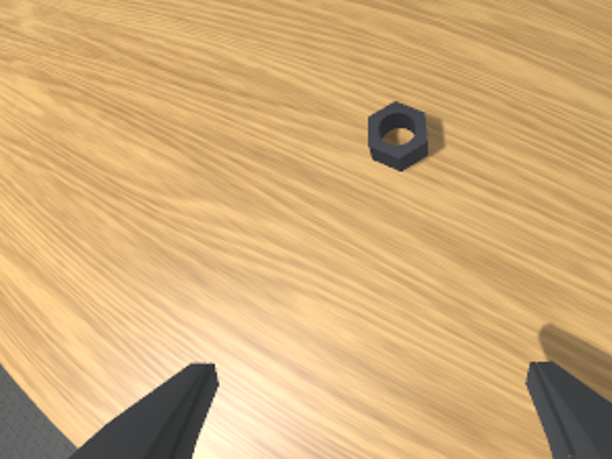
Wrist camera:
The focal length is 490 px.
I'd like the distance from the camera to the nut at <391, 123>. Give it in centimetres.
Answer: About 32.3 cm
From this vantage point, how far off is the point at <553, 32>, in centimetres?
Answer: About 32.5 cm
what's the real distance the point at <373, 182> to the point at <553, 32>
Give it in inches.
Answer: About 7.6 in
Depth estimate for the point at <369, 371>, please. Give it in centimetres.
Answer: About 28.4 cm
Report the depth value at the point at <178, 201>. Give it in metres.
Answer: About 0.357 m
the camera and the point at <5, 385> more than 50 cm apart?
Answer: Yes
